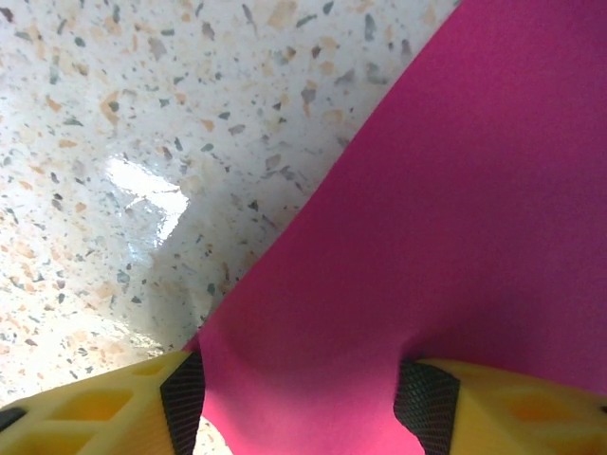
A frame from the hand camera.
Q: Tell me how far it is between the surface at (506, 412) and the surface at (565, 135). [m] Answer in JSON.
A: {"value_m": 0.050}
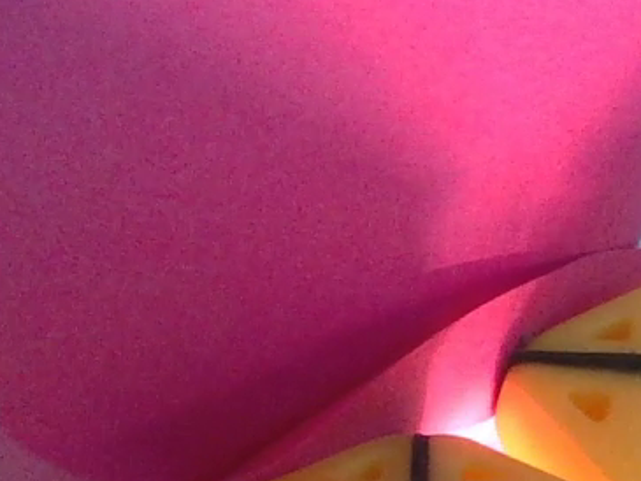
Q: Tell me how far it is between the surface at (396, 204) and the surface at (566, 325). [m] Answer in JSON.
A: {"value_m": 0.045}
